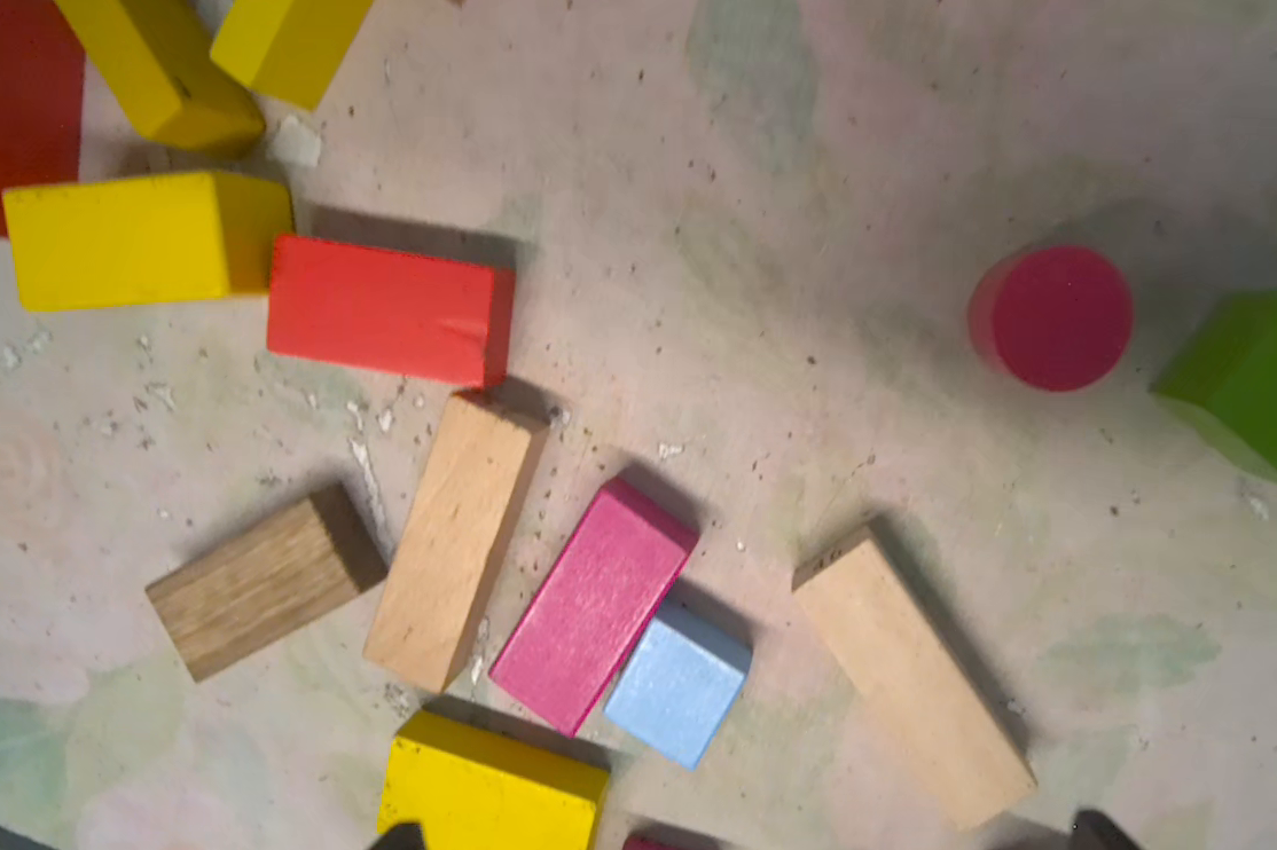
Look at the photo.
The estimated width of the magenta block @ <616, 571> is 2.8 centimeters.
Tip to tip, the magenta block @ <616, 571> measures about 6.2 centimeters.
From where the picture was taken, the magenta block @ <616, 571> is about 20.0 centimeters away.
